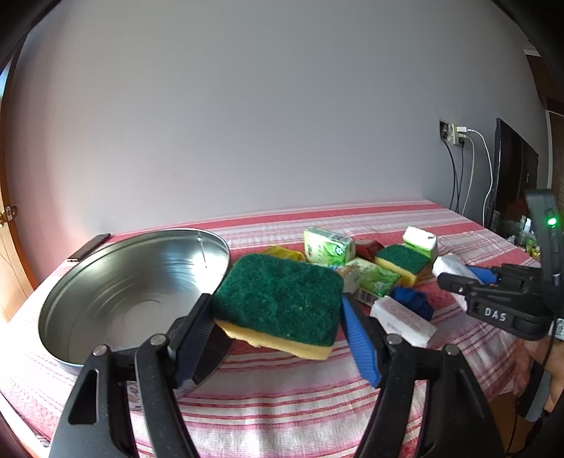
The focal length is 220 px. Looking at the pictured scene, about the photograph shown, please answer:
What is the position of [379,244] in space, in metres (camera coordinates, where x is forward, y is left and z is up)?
(0.310, -0.161, -0.006)

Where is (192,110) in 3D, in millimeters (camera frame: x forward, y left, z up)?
(433, 206, 321)

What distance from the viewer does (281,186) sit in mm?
551

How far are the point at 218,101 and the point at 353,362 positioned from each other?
56.5 centimetres

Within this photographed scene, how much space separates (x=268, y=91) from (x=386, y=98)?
35.0cm

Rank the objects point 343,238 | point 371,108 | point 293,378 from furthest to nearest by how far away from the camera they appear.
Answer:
1. point 371,108
2. point 343,238
3. point 293,378

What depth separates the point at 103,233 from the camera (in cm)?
51.6

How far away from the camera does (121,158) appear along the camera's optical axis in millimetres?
443

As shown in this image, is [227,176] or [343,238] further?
[227,176]

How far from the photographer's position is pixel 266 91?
43.9 cm

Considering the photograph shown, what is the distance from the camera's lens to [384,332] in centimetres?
7.7

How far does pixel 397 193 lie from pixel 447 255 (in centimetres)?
49.5

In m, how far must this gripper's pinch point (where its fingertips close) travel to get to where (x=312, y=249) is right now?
0.177

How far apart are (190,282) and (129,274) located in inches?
4.35

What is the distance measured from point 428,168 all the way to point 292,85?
528 millimetres

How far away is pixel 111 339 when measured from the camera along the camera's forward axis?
18.2 centimetres

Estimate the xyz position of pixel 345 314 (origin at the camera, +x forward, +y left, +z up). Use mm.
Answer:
(100, -35, -37)

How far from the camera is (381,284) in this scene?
0.214m

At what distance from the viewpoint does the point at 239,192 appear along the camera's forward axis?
54.3cm

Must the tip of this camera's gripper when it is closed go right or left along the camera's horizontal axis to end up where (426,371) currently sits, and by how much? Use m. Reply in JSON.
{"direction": "right", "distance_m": 0.058}

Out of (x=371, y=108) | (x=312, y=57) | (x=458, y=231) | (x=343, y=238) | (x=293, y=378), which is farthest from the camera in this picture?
(x=371, y=108)

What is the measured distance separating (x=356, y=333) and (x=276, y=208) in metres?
0.508

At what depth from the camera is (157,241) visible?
0.308 m

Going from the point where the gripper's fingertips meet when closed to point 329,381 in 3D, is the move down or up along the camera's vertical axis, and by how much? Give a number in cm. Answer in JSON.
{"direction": "down", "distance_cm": 8.1}

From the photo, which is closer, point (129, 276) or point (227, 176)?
point (129, 276)

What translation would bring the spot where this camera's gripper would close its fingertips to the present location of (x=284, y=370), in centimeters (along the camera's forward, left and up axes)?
(3.1, -0.8, -7.6)

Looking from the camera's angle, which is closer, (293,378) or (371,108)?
(293,378)
